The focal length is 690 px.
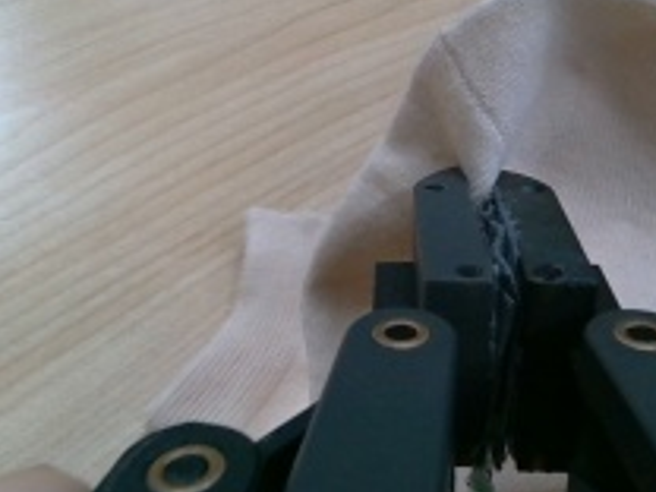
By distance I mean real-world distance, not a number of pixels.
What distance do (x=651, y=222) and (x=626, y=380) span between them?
0.069 m

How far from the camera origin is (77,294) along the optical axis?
6.49 inches

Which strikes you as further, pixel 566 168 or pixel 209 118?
pixel 209 118

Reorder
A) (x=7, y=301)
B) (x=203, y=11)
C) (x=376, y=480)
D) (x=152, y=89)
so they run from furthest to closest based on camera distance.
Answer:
1. (x=203, y=11)
2. (x=152, y=89)
3. (x=7, y=301)
4. (x=376, y=480)

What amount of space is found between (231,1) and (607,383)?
235mm

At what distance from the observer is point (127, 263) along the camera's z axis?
17.3cm

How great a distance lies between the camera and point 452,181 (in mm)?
111

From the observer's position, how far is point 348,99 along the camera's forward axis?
0.234 metres

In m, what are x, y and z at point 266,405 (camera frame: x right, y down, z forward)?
(-0.013, 0.034, 0.151)

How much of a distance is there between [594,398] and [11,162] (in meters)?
0.168

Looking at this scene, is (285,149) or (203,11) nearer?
(285,149)

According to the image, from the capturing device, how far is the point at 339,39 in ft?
0.850

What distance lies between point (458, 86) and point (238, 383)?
0.084 metres

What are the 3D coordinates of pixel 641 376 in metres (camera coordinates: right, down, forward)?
(0.031, 0.013, 0.064)

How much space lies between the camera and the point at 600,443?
7.3 cm

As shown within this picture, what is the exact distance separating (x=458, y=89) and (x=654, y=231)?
0.159 feet

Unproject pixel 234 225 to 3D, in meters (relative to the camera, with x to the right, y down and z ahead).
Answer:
(-0.024, -0.006, 0.187)

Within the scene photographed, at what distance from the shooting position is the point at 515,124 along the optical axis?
114mm

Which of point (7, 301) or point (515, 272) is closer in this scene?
point (515, 272)

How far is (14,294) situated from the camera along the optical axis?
163 millimetres

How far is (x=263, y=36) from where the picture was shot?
9.89 inches

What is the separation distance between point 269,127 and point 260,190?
2.9 cm

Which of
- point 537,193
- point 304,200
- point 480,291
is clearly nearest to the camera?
point 480,291
